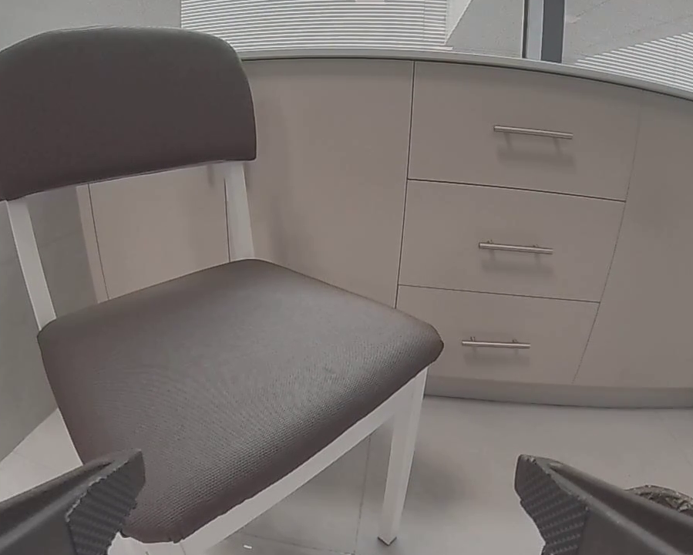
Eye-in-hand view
- Find which of pixel (515, 546) and pixel (359, 341) lies farther from the camera.
= pixel (515, 546)
- Find which of pixel (456, 42) and pixel (326, 519) lies farther from the camera.
= pixel (456, 42)
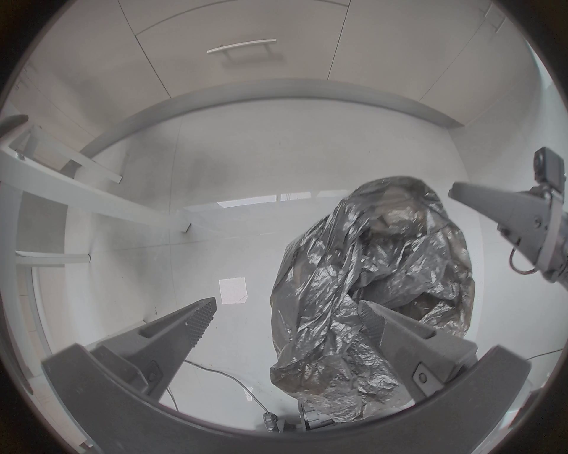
- Find which of pixel (238, 257) and pixel (368, 161) lies farther from the camera.
= pixel (368, 161)
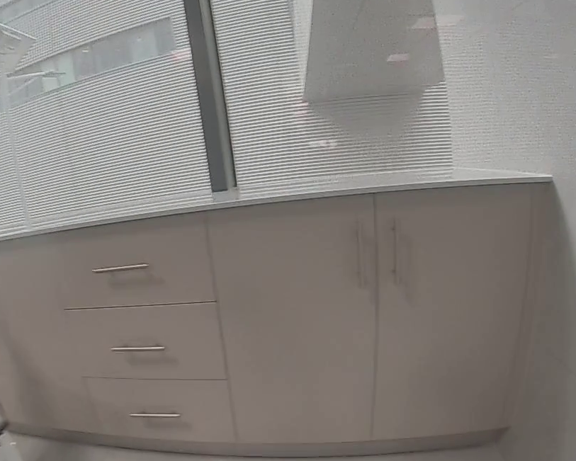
- Find which of pixel (383, 387) and pixel (3, 423) lies farther from the camera.
= pixel (383, 387)
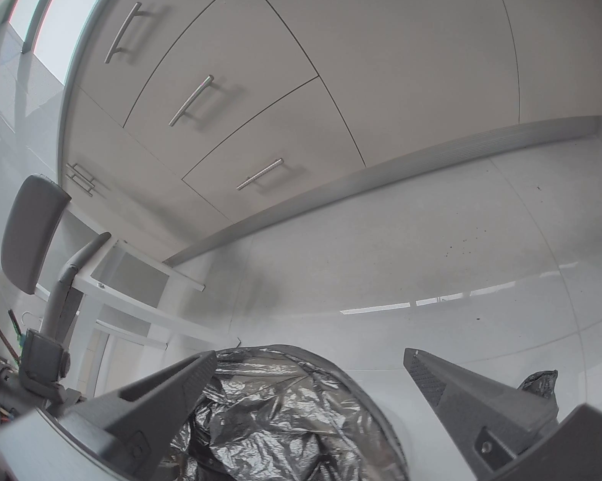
- Find which of pixel (457, 251) and pixel (268, 163) lies farther from the camera.
= pixel (268, 163)
